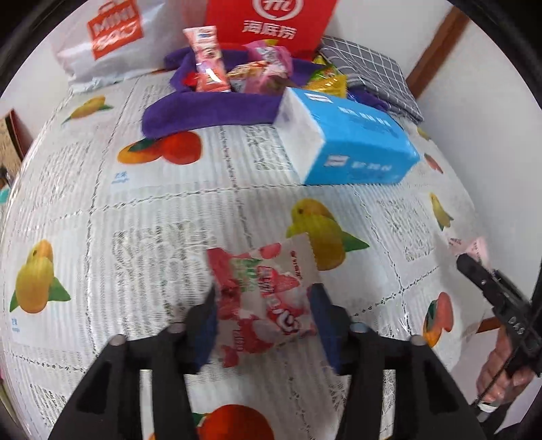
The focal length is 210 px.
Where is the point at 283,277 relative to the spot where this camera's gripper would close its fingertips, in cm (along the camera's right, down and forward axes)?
(1.1, -0.7, 0.3)

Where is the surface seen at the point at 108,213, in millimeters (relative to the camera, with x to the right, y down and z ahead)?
(-124, -17, 128)

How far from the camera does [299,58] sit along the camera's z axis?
0.998ft

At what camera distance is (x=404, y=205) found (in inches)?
8.56

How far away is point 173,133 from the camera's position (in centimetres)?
17.8

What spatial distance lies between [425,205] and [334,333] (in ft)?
0.893

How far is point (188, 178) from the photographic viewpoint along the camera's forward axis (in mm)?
159

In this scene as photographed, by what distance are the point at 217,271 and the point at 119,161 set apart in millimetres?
140

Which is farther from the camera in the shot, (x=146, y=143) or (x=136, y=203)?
(x=146, y=143)

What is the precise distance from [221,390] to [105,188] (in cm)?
17.7

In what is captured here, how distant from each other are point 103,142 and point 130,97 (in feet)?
0.341

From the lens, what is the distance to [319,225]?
0.554 feet

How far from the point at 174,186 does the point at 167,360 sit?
13.3 cm

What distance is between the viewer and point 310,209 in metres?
0.174

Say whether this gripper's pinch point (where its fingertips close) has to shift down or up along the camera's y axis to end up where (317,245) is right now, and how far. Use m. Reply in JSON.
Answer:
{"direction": "up", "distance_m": 0.026}

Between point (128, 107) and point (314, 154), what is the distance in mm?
240

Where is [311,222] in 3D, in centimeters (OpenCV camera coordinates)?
(3.7, -1.1, 16.8)

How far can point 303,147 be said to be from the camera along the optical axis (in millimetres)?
168

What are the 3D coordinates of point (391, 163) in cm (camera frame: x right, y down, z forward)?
(13.5, -7.7, 18.6)

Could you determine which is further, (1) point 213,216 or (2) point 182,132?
(2) point 182,132

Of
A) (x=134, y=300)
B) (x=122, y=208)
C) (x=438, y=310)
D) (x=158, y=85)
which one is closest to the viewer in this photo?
(x=134, y=300)

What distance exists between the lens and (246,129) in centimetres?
20.4

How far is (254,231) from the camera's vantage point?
152 millimetres

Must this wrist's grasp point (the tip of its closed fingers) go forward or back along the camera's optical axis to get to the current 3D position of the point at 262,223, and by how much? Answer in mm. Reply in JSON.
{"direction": "forward", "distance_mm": 26}

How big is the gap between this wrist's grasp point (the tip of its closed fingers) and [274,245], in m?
0.030

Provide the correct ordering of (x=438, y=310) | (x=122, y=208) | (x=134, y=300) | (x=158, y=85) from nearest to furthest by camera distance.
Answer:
(x=134, y=300), (x=122, y=208), (x=438, y=310), (x=158, y=85)

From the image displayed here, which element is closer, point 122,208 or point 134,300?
point 134,300
